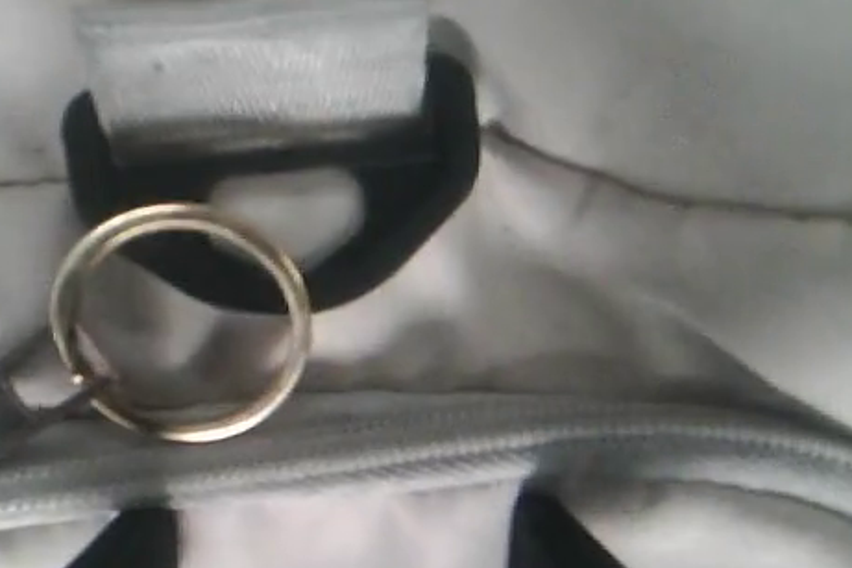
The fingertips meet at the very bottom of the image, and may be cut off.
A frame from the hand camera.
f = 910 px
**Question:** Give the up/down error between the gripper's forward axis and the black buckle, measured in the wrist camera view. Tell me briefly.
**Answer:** That's 5.3 centimetres up, gripper frame.

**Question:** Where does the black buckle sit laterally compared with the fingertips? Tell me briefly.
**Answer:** 0.7 centimetres right.

